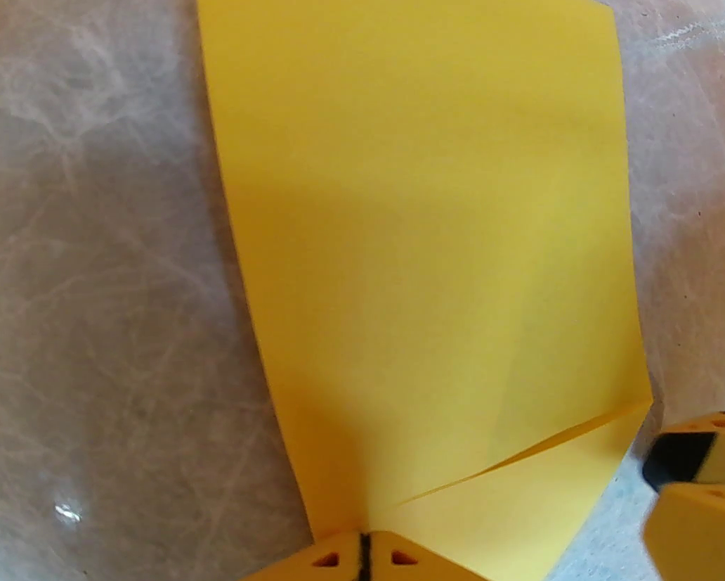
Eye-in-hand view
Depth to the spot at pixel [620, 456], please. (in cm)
Its depth is about 11.9 cm.
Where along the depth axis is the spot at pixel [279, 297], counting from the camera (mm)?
That's 79 mm.
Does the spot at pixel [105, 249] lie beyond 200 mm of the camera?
No.
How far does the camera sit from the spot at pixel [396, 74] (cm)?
I'd estimate 8.2 cm.
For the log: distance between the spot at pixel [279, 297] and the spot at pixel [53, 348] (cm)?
Approximately 4.2 cm.
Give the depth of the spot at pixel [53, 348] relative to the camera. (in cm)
Looks like 6.7 cm.
